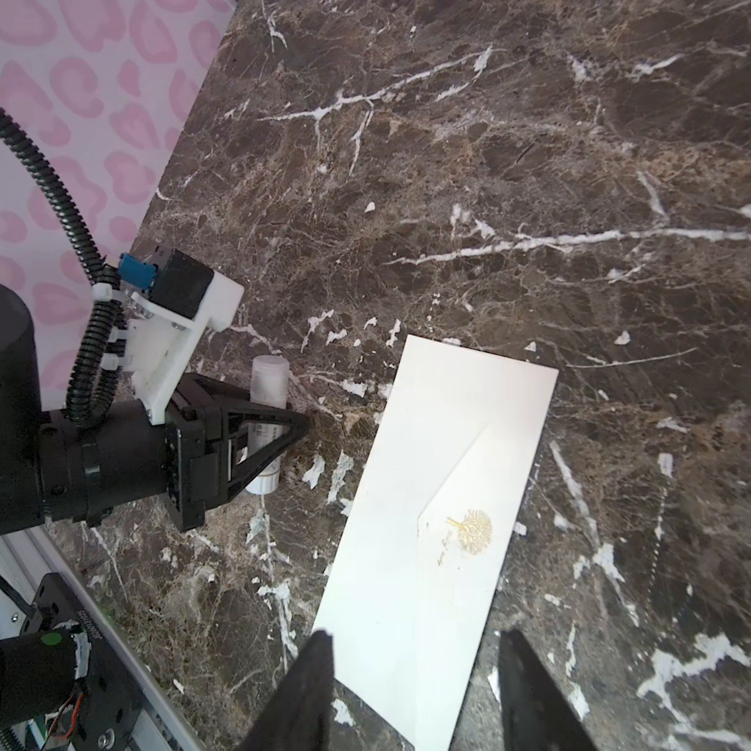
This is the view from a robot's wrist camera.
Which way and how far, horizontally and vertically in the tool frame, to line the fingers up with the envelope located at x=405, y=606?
2 mm left, 150 mm down
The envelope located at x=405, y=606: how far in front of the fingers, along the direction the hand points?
roughly 112 mm
